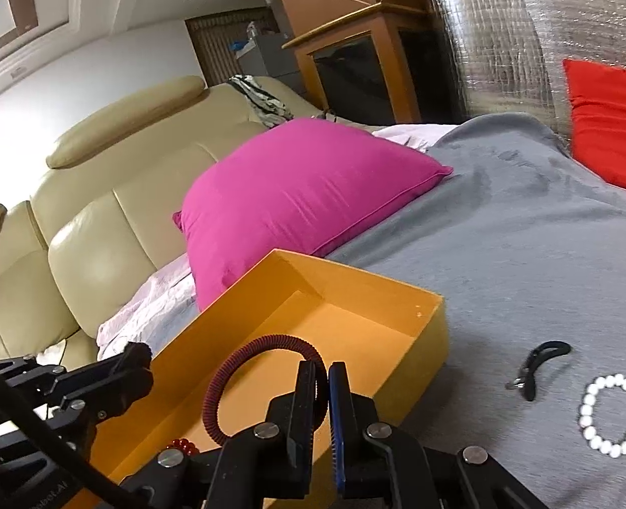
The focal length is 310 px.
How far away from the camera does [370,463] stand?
0.065 m

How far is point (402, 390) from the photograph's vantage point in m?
0.174

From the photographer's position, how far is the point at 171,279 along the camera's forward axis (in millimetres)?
562

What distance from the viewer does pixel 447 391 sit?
201mm

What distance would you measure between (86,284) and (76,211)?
20.6 cm

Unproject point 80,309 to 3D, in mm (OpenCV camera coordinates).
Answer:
(-516, 104, 537)

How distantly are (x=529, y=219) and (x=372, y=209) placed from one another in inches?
8.77

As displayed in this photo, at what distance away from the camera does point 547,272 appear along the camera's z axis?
261 millimetres

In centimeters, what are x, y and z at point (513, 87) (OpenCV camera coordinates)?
(59.7, -53.0, 69.5)

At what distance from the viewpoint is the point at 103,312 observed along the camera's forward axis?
1.765ft

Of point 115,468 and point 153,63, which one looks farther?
point 153,63

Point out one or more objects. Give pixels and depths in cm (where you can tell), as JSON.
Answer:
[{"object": "white bead bracelet", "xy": [615, 415]}, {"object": "black clasp bracelet", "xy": [530, 369]}, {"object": "grey blanket", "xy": [564, 262], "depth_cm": 26.2}, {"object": "dark red coiled bracelet", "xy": [214, 391]}]

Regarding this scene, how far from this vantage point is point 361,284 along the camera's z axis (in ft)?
0.832

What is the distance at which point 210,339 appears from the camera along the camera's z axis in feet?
0.973

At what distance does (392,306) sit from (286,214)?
0.193m

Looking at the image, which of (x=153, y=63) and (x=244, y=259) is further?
(x=153, y=63)

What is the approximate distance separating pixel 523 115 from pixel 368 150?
1.229 feet
